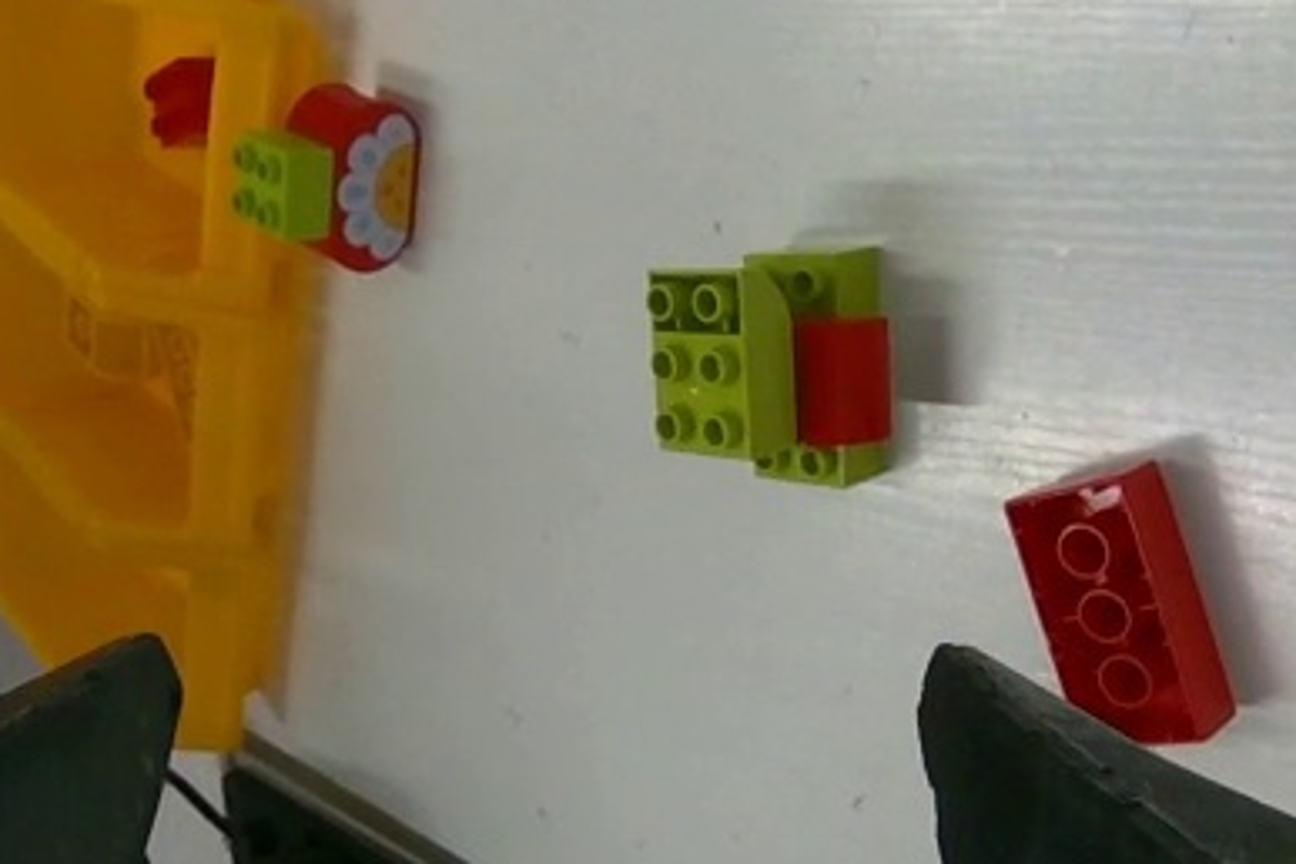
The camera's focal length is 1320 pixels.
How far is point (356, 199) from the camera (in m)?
0.47
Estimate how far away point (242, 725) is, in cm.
66.2
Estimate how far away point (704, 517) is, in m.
0.42
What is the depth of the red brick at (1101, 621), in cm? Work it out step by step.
Actual span ~ 3.6 cm
Opposite edges: (1047, 639), (1200, 589)
Span in the image = sqrt((1200 - 1047)**2 + (639 - 589)**2) = 161 px
Distance = focal length * actual span / span in the image = 1320 * 3.6 / 161 = 29.5 cm
